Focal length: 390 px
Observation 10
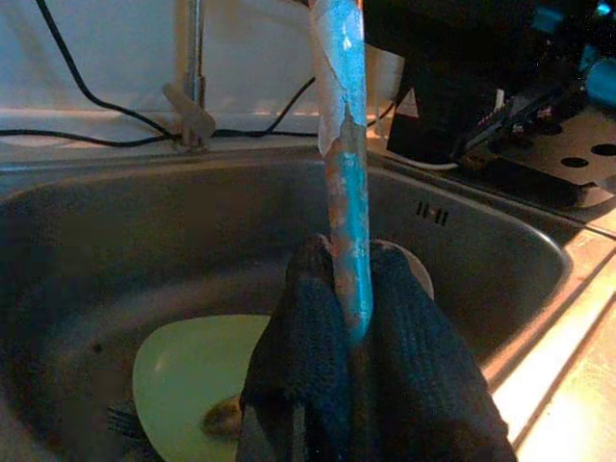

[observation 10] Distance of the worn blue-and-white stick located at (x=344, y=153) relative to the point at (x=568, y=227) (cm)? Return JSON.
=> {"answer_cm": 41.9}
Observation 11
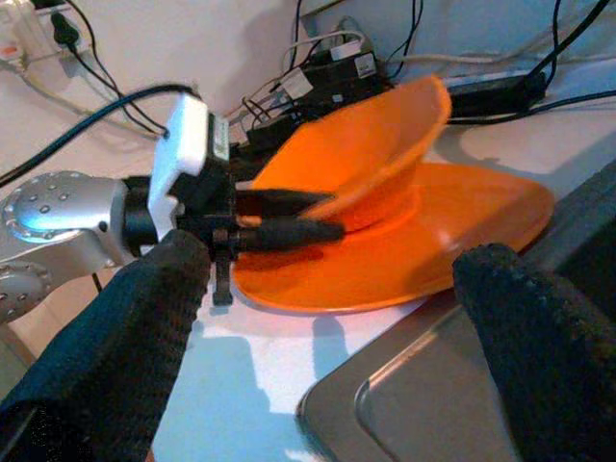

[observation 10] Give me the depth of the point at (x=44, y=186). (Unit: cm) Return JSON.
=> {"answer_cm": 34.6}
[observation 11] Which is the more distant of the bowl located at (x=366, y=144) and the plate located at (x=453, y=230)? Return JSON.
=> {"answer": "bowl"}
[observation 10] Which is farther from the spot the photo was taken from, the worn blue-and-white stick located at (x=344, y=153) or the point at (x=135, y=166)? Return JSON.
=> {"answer": "point at (x=135, y=166)"}
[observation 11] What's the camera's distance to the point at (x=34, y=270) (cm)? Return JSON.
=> {"answer_cm": 22.0}
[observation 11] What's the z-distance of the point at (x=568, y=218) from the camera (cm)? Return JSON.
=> {"answer_cm": 24.3}
